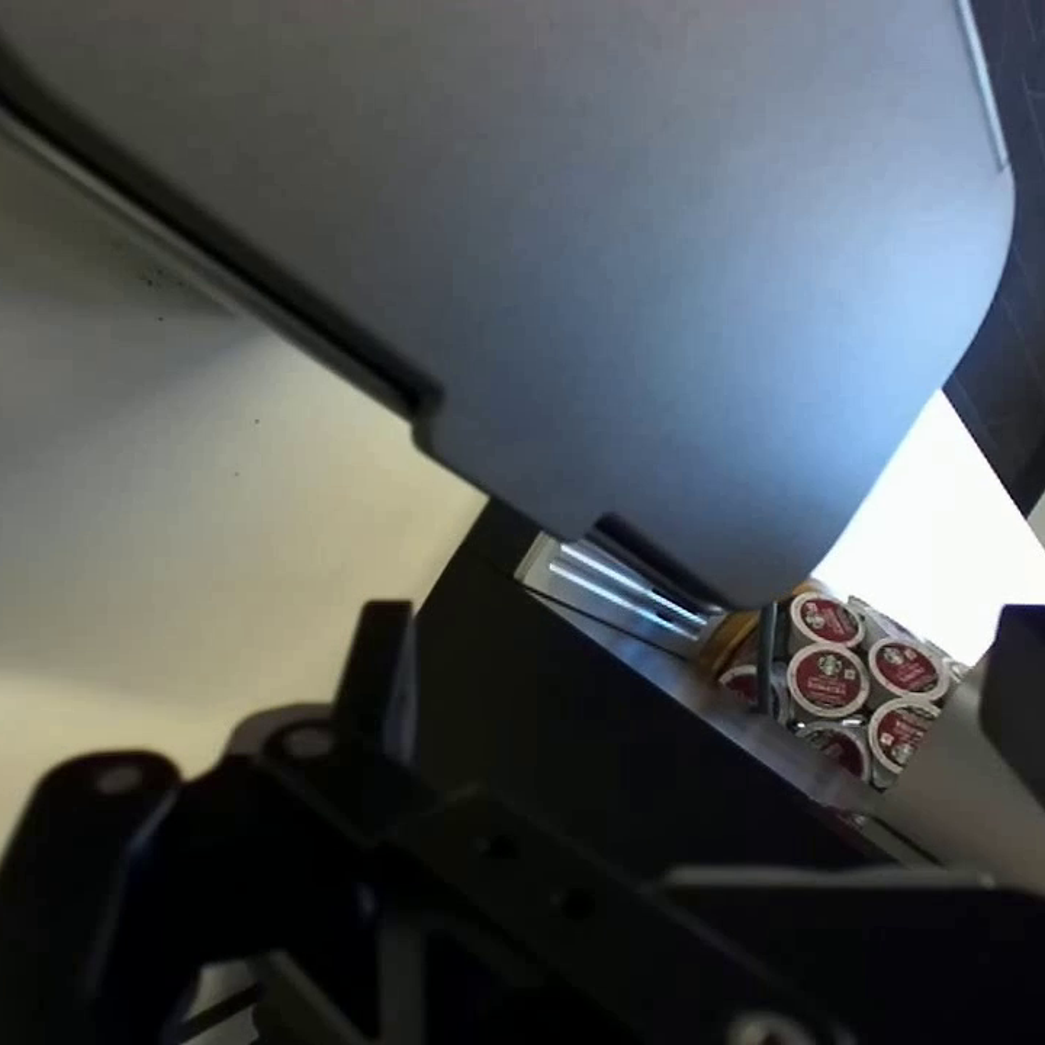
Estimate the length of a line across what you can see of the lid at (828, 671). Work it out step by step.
Actual size ≈ 4.9 cm
Opposite edges: (828, 645), (828, 717)
Size in pixels = 717 - 645 = 72 px
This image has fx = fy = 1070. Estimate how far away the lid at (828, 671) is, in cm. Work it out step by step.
Distance from the camera = focal length * actual size / size in pixels = 1070 * 4.9 / 72 = 72.8 cm
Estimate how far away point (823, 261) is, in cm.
19.1
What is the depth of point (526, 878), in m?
0.087
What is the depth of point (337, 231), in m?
0.119
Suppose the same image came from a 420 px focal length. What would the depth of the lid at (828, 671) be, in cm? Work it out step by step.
Distance from the camera = focal length * actual size / size in pixels = 420 * 4.9 / 72 = 28.6 cm
